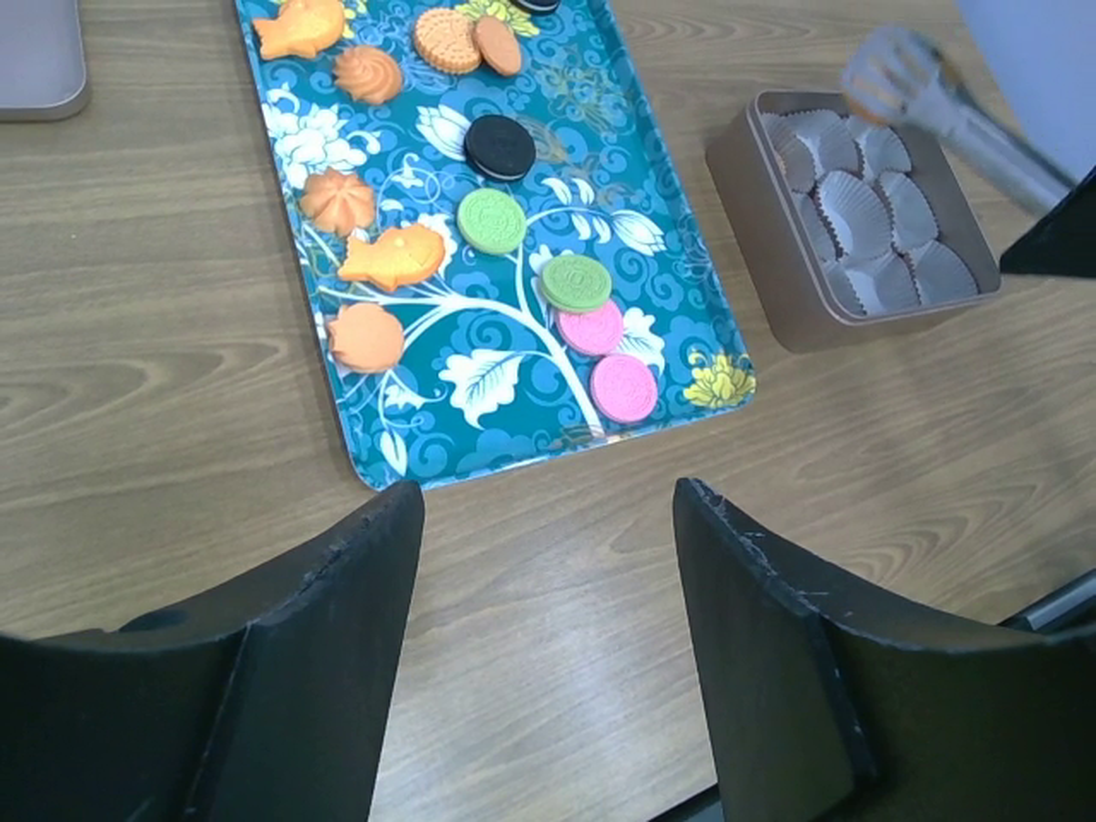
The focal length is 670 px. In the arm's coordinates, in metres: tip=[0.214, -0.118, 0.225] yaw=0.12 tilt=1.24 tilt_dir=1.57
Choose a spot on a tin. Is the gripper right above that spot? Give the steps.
Tin: pixel (771, 257)
Going straight down, the gripper lands at: (409, 585)
Error right in the picture ≈ 0.235 m
Error up in the picture ≈ 0.229 m
Picture right, in the arm's axes = (cos(yaw), sin(yaw)) = (cos(0.12), sin(0.12)) = (0.993, 0.120)
Picture up, in the arm's axes = (-sin(yaw), cos(yaw)) = (-0.120, 0.993)
Move = error right * picture right + error up * picture up = 0.235 * (0.993, 0.120) + 0.229 * (-0.120, 0.993) = (0.206, 0.256) m
Goal = tip + move = (0.214, -0.118) + (0.206, 0.256) = (0.420, 0.138) m
Length of the move = sqrt(0.206^2 + 0.256^2) = 0.329 m
Lined up (within 0.02 m)? 0.329 >= 0.02, so no
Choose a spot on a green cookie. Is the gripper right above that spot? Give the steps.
Green cookie: pixel (492, 221)
Going straight down, the gripper lands at: (409, 585)
Error right in the picture ≈ 0.036 m
Error up in the picture ≈ 0.219 m
Picture right, in the arm's axes = (cos(yaw), sin(yaw)) = (cos(0.12), sin(0.12)) = (0.993, 0.120)
Picture up, in the arm's axes = (-sin(yaw), cos(yaw)) = (-0.120, 0.993)
Move = error right * picture right + error up * picture up = 0.036 * (0.993, 0.120) + 0.219 * (-0.120, 0.993) = (0.009, 0.222) m
Goal = tip + move = (0.214, -0.118) + (0.009, 0.222) = (0.223, 0.104) m
Length of the move = sqrt(0.009^2 + 0.222^2) = 0.222 m
Lined up (within 0.02 m)? 0.222 >= 0.02, so no
